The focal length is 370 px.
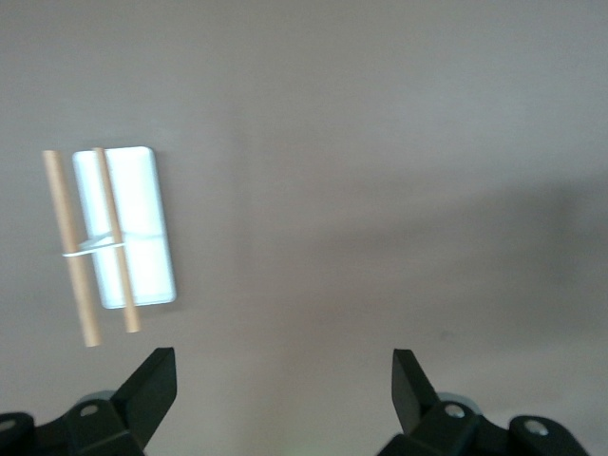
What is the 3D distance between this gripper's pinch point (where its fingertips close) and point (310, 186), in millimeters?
431

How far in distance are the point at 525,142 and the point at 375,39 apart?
11.73 inches

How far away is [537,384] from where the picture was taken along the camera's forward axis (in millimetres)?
690

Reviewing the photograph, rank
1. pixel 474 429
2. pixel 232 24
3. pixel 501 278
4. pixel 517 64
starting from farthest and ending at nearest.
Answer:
1. pixel 501 278
2. pixel 517 64
3. pixel 232 24
4. pixel 474 429

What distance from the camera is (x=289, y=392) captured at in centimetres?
63.6

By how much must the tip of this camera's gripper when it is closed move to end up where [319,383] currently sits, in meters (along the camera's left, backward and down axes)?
(-0.032, -0.475, 0.201)

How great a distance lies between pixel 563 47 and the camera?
0.577m

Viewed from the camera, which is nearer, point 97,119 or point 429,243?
point 97,119

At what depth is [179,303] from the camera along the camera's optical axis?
0.585 m

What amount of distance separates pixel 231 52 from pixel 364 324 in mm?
475

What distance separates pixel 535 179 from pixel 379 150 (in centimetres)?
27.5

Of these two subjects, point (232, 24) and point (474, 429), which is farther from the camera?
point (232, 24)

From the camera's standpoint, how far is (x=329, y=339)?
2.053 ft

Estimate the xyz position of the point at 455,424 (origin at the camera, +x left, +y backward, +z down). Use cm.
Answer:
(-4.0, -9.9, 5.2)

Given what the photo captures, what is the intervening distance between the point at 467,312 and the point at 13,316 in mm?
739

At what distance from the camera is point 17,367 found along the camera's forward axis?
1.890 feet

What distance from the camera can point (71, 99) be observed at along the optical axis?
1.687 ft

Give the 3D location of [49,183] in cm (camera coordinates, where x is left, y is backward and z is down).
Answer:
(37.4, -53.1, -7.0)

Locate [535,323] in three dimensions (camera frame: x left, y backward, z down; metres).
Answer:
(-0.416, -0.665, 0.167)

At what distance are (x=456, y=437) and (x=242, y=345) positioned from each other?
55.4cm

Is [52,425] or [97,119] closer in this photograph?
[52,425]

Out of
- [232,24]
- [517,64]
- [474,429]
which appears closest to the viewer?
[474,429]

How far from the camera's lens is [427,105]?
571 millimetres

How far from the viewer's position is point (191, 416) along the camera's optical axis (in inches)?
24.58

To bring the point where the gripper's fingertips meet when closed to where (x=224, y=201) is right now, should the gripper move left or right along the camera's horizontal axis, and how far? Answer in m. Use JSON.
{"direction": "left", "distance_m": 0.116}

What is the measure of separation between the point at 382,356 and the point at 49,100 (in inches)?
25.59

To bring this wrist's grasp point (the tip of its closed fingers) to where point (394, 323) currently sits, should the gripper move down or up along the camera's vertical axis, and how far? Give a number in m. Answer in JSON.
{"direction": "down", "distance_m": 0.095}
